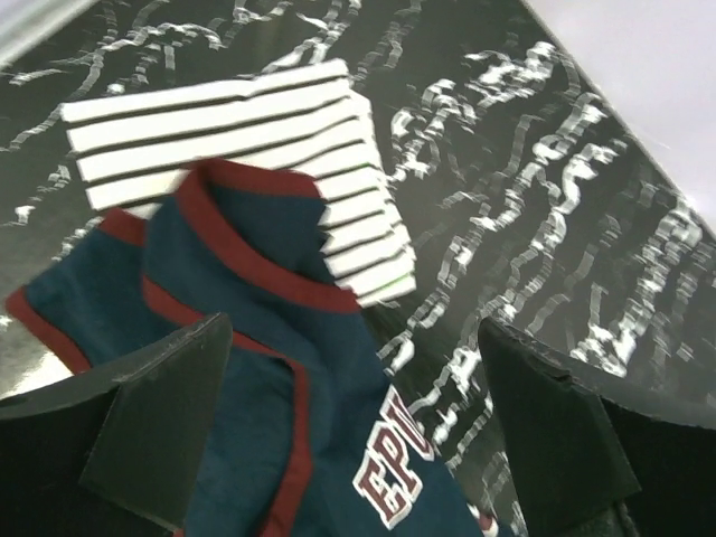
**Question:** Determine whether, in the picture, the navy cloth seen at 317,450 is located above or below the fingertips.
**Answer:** below

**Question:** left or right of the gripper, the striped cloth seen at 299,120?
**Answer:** left

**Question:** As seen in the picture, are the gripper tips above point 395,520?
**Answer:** yes

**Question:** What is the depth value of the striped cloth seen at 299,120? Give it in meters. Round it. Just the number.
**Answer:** 0.33

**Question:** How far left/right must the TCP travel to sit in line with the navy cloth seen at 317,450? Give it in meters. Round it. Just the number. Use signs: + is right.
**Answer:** -0.03

